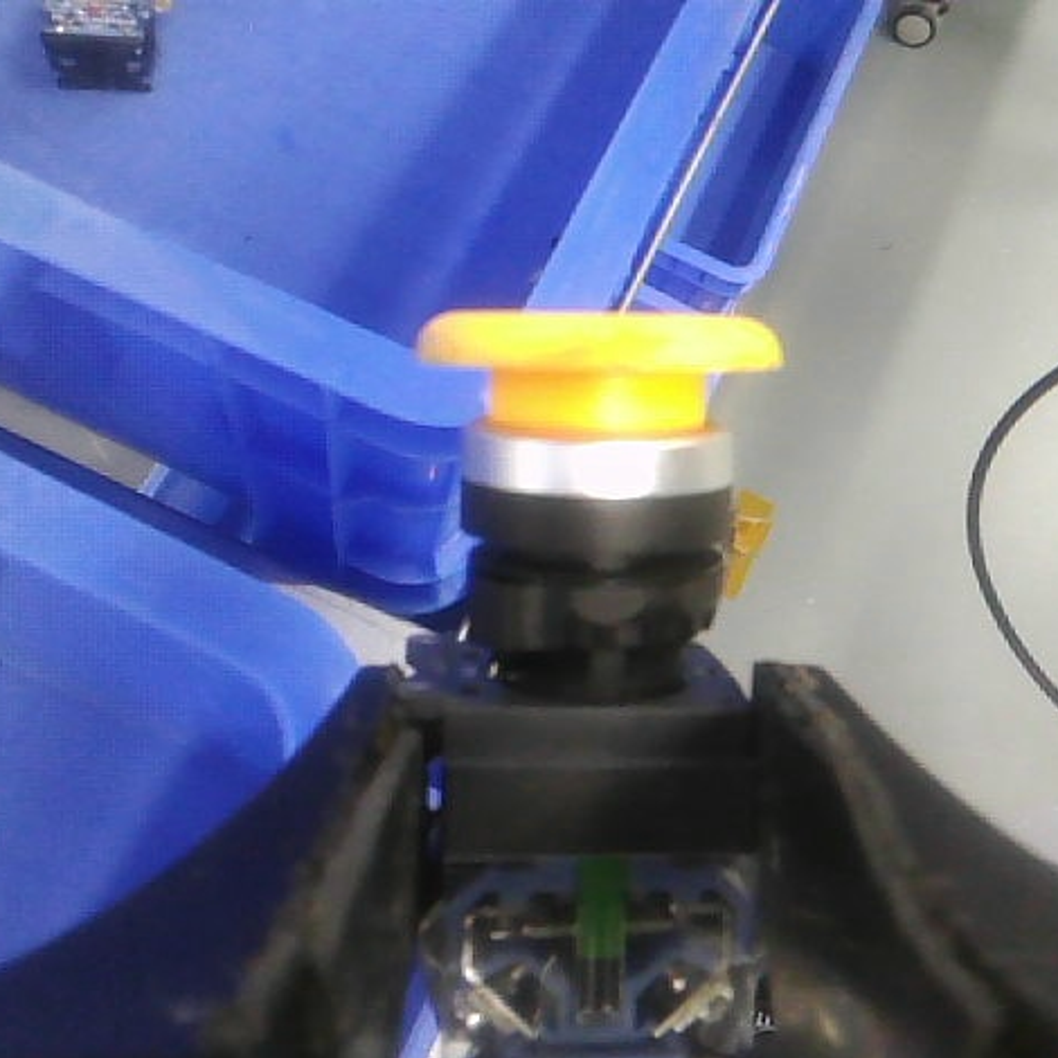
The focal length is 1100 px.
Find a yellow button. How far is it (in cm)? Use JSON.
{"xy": [575, 372], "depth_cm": 10.5}
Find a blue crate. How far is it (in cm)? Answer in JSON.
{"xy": [124, 685], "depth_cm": 32.3}
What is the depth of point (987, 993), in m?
0.069
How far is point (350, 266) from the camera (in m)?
0.403
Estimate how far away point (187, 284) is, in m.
0.212
